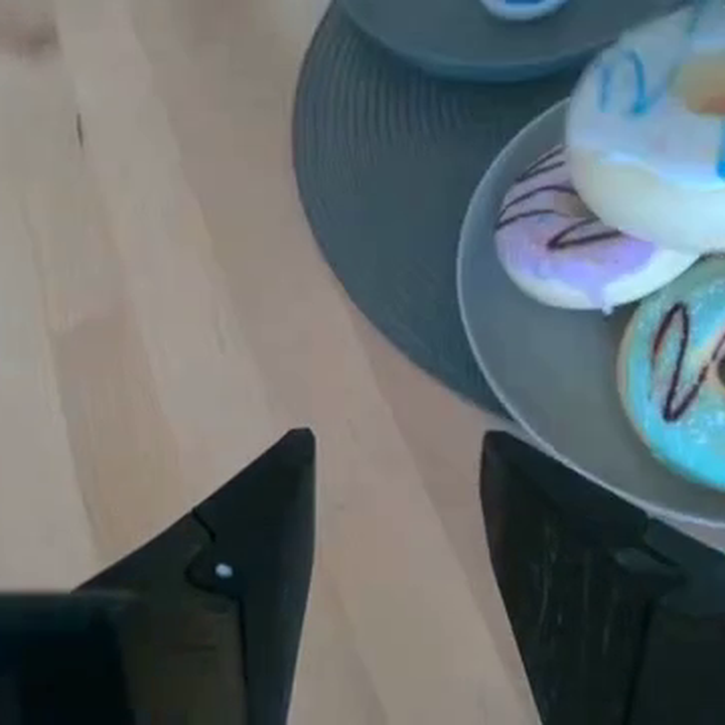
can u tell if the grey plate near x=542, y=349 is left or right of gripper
right
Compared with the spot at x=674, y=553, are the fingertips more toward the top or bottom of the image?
top
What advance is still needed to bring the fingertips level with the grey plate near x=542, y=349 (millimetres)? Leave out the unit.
151
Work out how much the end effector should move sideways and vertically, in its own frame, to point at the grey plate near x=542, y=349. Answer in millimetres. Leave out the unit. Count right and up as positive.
[68, -31]
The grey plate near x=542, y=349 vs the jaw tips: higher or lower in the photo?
higher
